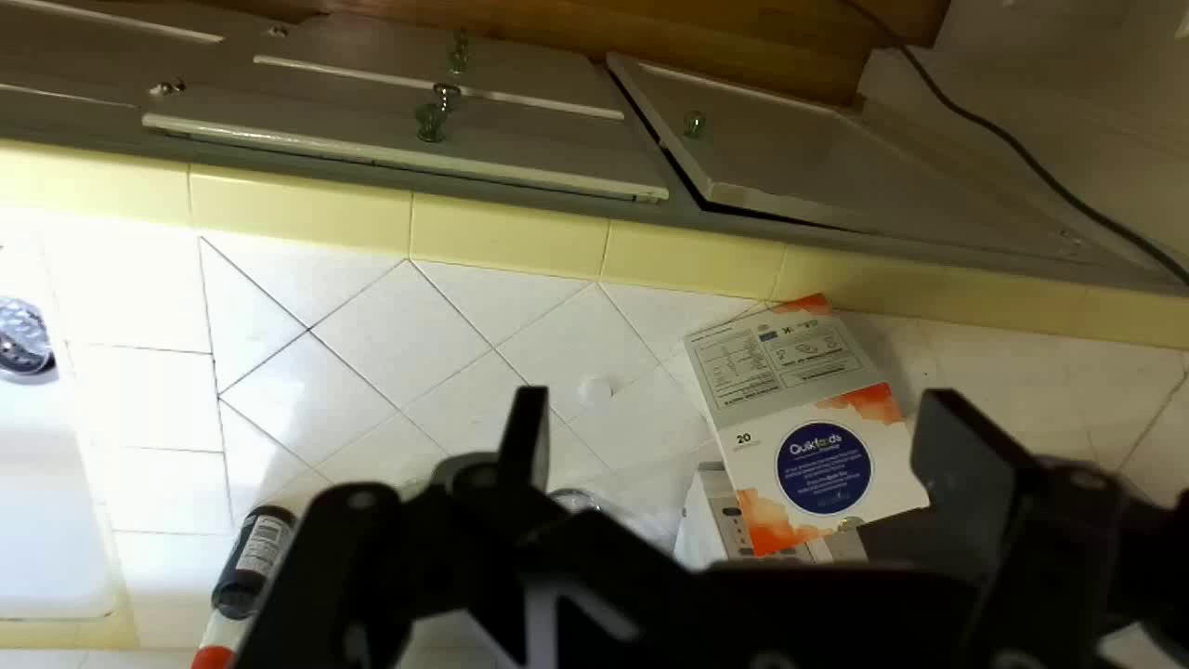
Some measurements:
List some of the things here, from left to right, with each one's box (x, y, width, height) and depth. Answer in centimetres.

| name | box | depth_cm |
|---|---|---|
| white sink | [0, 234, 116, 385] | 79.9 |
| metal sink drain | [0, 296, 54, 80] | 78.4 |
| grey cabinet door | [0, 0, 278, 106] | 70.4 |
| grey cabinet door | [143, 67, 525, 135] | 63.2 |
| black bottle | [212, 505, 84, 115] | 65.1 |
| grey cabinet door | [255, 14, 369, 105] | 95.1 |
| grey cabinet door | [608, 54, 507, 210] | 84.2 |
| white orange cardboard box | [685, 295, 243, 261] | 49.7 |

